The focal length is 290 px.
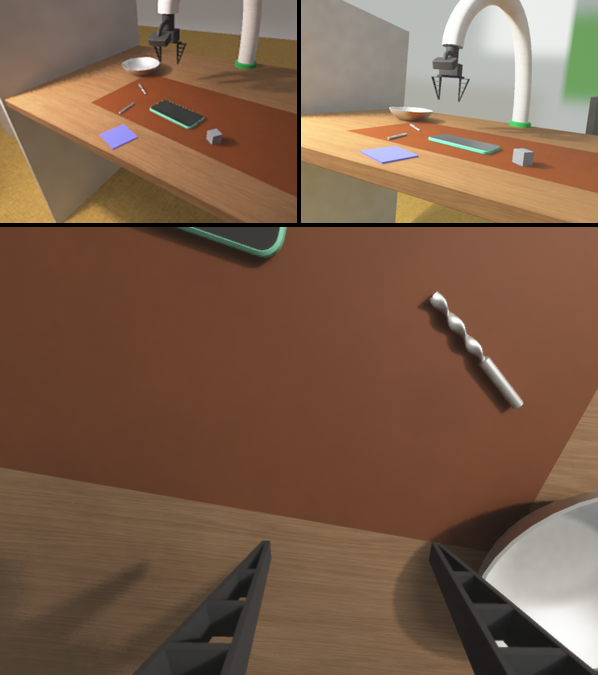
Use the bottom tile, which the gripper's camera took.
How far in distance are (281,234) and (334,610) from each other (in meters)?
0.28

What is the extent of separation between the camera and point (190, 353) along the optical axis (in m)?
0.18

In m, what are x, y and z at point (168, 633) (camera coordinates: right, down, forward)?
(-0.122, 0.172, 0.289)

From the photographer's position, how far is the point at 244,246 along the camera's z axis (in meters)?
0.15

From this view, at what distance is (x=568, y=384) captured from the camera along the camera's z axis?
166 millimetres

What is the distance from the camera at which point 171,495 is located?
22.6cm

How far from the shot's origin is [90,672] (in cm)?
32.4

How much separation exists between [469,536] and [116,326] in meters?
0.28

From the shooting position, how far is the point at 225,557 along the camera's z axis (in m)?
0.25

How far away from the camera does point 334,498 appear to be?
8.40 inches

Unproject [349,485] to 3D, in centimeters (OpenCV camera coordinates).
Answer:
(3.7, 2.5, 20.8)

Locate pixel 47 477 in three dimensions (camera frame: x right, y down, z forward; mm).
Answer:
(-180, 19, 230)

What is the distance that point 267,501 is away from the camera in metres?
0.22

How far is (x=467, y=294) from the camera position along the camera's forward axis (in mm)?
154

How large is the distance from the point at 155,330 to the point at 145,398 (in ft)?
0.14

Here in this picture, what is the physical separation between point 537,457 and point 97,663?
43.9 cm
